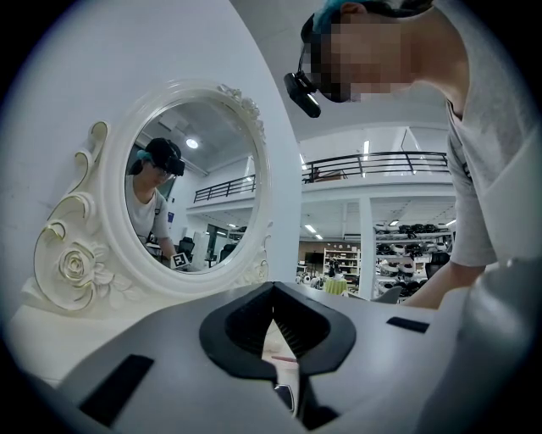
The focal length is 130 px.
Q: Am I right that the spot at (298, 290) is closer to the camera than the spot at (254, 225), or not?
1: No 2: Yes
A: 2
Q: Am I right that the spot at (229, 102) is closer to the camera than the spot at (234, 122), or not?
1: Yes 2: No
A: 1
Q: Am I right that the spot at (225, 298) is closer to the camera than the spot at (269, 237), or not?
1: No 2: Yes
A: 2
